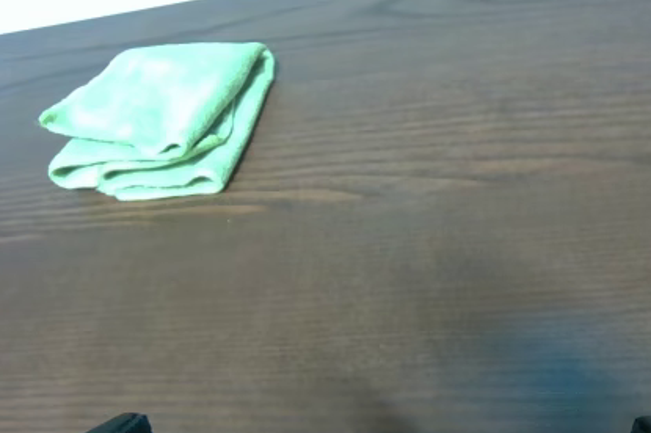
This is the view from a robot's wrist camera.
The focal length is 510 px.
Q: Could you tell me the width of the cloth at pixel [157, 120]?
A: 15.0 cm
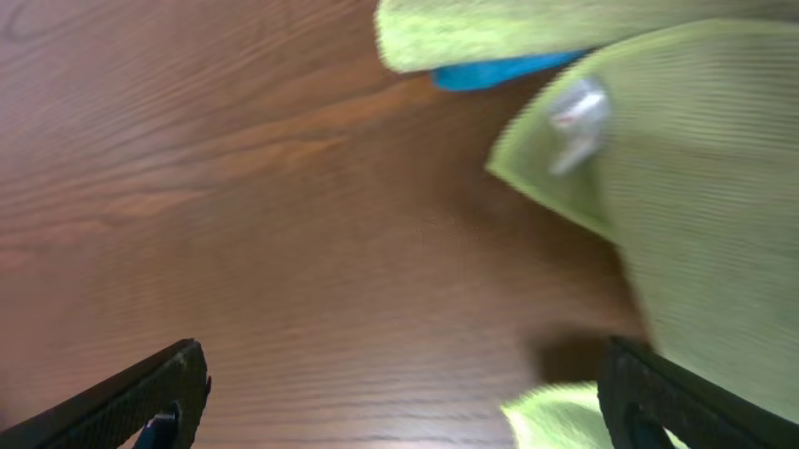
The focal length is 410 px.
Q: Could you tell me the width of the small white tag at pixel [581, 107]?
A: 1.8 cm
